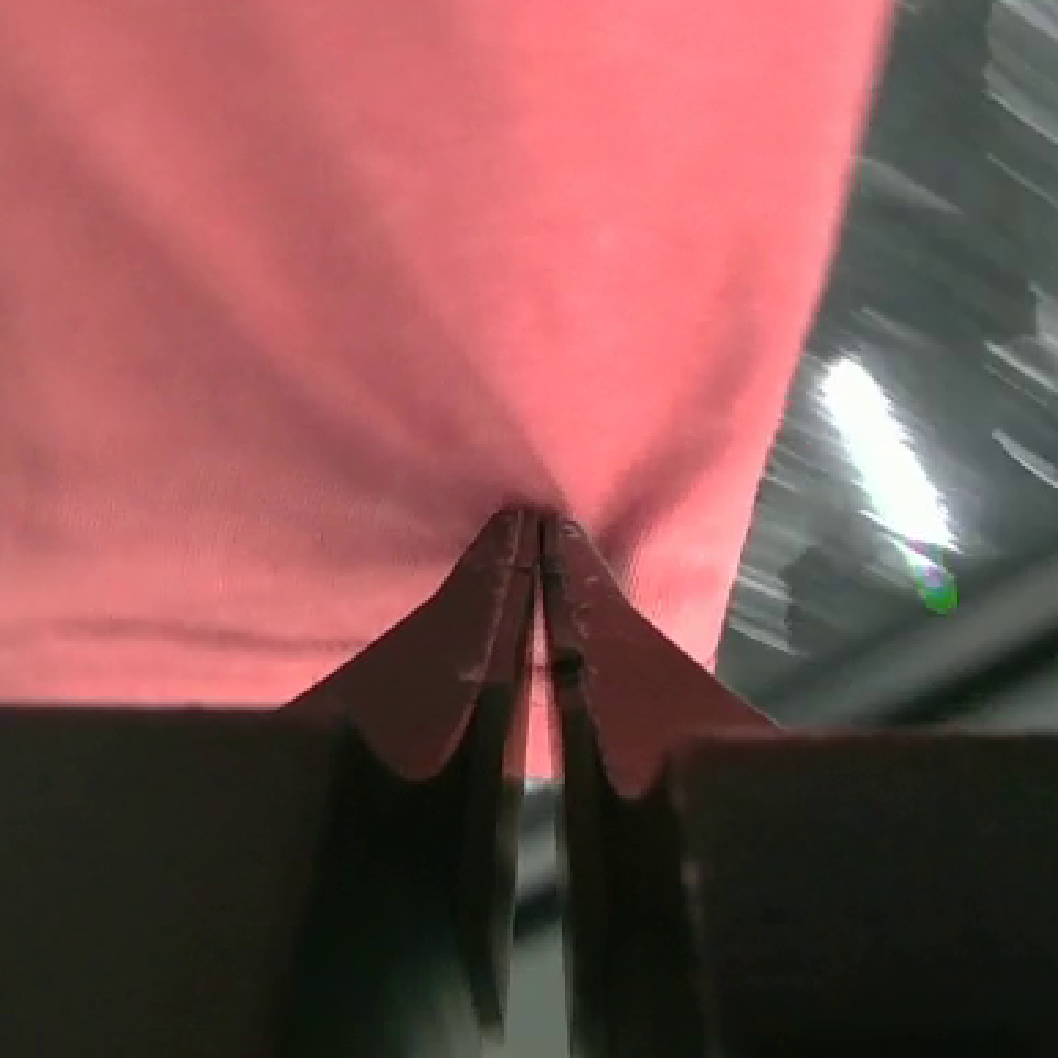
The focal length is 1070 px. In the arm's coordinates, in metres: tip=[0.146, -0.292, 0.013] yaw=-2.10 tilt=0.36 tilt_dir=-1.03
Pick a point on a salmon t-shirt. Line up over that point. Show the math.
Salmon t-shirt: at (234, 165)
Going straight down, the gripper lands at: (528, 531)
Offset right in the picture ≈ -0.034 m
Offset up in the picture ≈ 0.056 m
Picture right, in the arm's axes = (cos(yaw), sin(yaw)) = (cos(-2.10), sin(-2.10)) = (-0.505, -0.863)
Picture up, in the arm's axes = (-sin(yaw), cos(yaw)) = (0.863, -0.505)
Move = offset right · picture right + offset up · picture up = -0.034 · (-0.505, -0.863) + 0.056 · (0.863, -0.505) = (0.065, 0.001) m
Target = tip + move = (0.146, -0.292) + (0.065, 0.001) = (0.211, -0.291) m
Distance to move = √(0.065² + 0.001²) = 0.065 m
Already lined up (within 0.02 m)? 0.065 ≥ 0.02, so no
